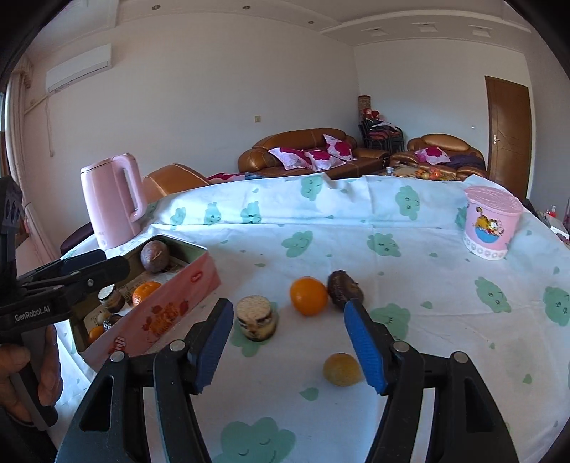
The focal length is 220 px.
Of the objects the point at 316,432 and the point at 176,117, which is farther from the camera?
the point at 176,117

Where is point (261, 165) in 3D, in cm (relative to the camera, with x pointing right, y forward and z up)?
(-28.9, 229.9, 89.0)

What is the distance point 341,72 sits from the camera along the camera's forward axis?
302.0cm

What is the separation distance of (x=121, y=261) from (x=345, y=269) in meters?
0.23

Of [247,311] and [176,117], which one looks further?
[176,117]

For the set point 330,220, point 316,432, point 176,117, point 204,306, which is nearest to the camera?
point 316,432

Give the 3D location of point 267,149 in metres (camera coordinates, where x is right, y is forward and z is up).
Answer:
(-0.236, 2.396, 1.126)

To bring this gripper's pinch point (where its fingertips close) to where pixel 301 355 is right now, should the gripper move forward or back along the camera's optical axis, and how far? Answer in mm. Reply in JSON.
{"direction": "forward", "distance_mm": 37}

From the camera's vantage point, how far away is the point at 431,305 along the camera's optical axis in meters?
0.18

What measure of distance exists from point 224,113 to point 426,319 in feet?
8.96

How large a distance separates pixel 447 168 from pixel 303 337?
10.163 ft

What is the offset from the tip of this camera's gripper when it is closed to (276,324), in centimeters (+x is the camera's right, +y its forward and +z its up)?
(-1.2, 7.0, -3.9)

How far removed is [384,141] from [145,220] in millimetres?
3729

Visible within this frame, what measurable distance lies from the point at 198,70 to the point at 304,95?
1.65 meters

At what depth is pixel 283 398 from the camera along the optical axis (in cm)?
13.4

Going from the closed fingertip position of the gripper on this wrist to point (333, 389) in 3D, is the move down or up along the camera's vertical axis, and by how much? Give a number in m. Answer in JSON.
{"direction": "down", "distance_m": 0.070}

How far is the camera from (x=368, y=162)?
268.8 centimetres

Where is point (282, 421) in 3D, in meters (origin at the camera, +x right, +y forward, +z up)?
(-0.004, 0.117, -0.123)

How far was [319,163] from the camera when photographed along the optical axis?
2.36 metres

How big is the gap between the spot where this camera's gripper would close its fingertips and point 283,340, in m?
0.07

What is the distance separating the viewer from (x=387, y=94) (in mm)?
3084

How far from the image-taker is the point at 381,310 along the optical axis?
0.19 metres

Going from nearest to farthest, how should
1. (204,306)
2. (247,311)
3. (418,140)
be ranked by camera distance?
(247,311), (204,306), (418,140)

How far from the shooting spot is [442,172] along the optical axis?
158.7 centimetres

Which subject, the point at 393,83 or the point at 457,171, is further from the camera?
the point at 393,83

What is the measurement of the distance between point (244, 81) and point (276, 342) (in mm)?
2971

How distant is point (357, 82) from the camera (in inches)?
132.07
